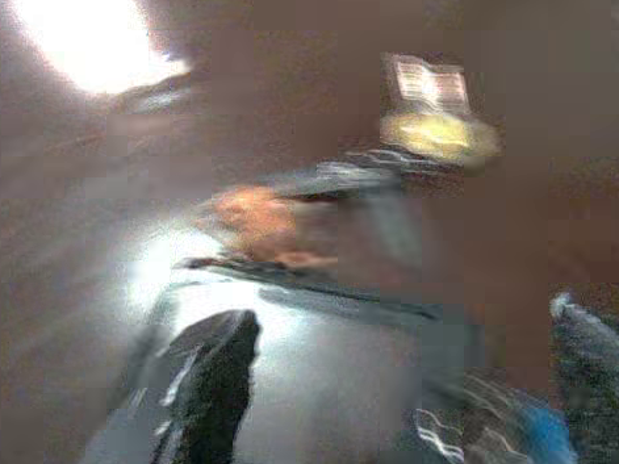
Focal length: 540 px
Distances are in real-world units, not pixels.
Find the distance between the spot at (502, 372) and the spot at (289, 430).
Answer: It comes to 58 mm.
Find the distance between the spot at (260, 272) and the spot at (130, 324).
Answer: It comes to 42 mm.
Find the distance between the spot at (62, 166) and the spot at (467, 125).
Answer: It comes to 143 mm.
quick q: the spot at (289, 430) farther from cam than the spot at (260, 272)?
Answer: Nope.
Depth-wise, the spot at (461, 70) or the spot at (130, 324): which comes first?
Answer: The spot at (130, 324), I think.
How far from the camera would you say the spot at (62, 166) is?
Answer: The camera is 199 mm from the spot at (62, 166).
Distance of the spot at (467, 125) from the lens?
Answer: Around 179 mm.
